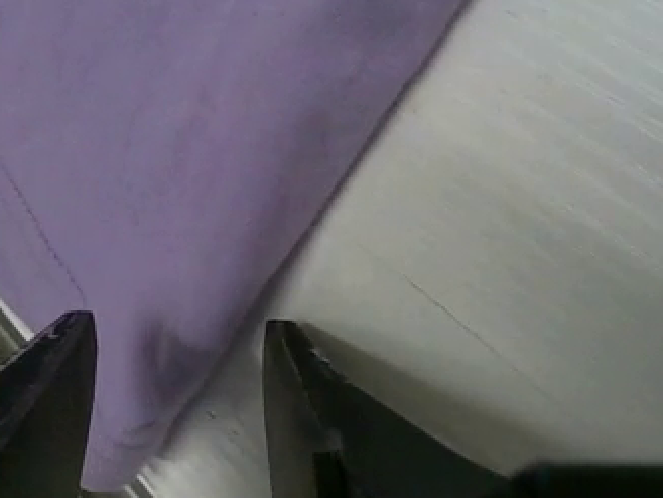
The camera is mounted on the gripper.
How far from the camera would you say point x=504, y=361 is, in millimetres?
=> Looks like 128 mm.
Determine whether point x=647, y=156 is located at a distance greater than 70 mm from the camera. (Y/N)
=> Y.
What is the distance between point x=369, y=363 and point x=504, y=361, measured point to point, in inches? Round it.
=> Around 1 in, point to point.
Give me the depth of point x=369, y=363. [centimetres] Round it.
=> Point x=369, y=363 sits about 14 cm away.
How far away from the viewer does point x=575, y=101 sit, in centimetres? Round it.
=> I'd estimate 11 cm.
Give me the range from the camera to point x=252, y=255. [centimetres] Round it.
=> I'd estimate 15 cm.
